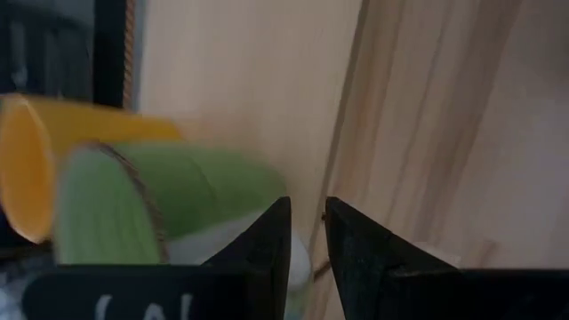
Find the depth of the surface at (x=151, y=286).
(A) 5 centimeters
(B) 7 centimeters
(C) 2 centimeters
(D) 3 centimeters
D
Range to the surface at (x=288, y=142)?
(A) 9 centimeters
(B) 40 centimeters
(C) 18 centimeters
C
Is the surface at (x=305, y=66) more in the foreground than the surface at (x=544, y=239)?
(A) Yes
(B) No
A
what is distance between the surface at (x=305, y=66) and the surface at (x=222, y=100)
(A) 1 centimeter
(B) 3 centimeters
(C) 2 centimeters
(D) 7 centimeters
D
